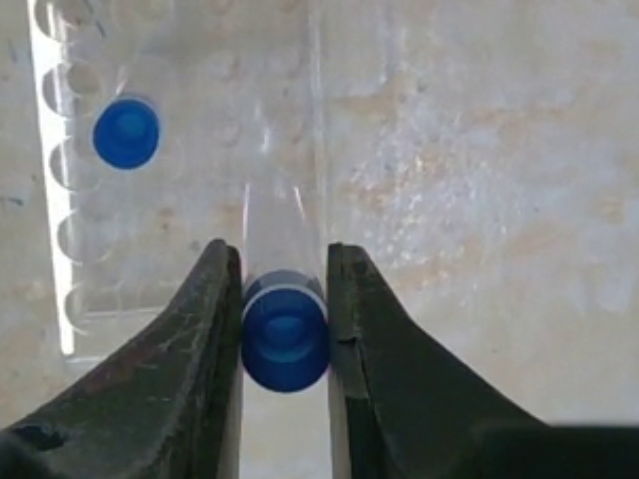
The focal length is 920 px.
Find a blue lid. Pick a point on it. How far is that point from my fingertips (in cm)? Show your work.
Where the fingertips would meet: pixel (295, 258), depth ≈ 14.9 cm
Blue lid: pixel (130, 126), depth ≈ 17.9 cm
Forward = object depth − fingertip depth = 17.9 − 14.9 = 3.0 cm
Right of the fingertips ≈ -3.3 cm
Down from the fingertips ≈ -2.1 cm
Total distance = √(forward² + right² + down²) = √(3.0² + (-3.3)² + (-2.1)²) = 4.9 cm
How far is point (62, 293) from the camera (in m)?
0.270
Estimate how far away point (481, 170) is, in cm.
27.9
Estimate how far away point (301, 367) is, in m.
0.127
